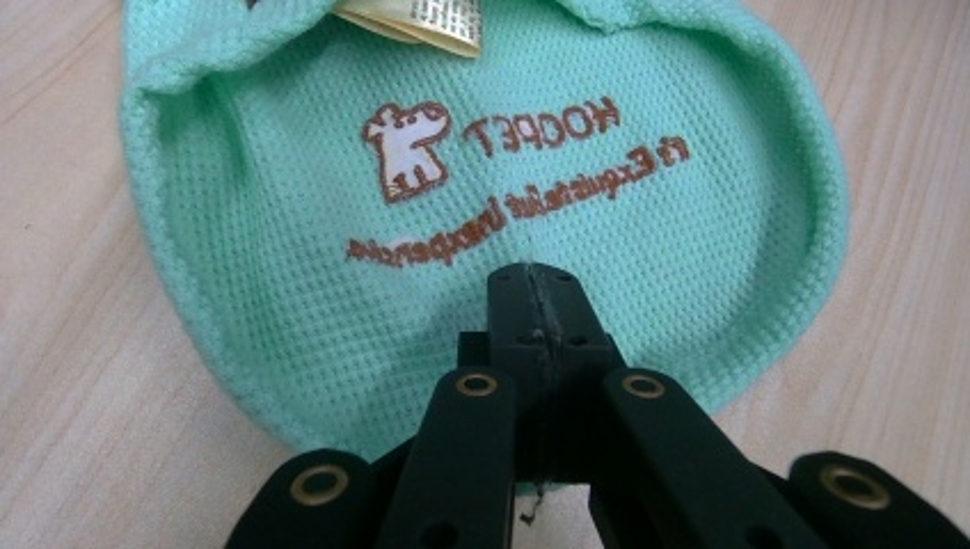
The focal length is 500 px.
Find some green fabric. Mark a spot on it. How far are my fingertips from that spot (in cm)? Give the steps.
Where the fingertips would meet: pixel (527, 307), depth ≈ 11.4 cm
Green fabric: pixel (701, 245), depth ≈ 12.4 cm
Forward = object depth − fingertip depth = 12.4 − 11.4 = 1.0 cm
Right of the fingertips ≈ 4.5 cm
Down from the fingertips ≈ -1.5 cm
Distance = √(forward² + right² + down²) = √(1.0² + 4.5² + (-1.5)²) = 4.8 cm
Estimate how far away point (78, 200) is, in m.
0.11
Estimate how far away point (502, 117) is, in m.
0.10
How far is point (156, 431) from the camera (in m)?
0.10
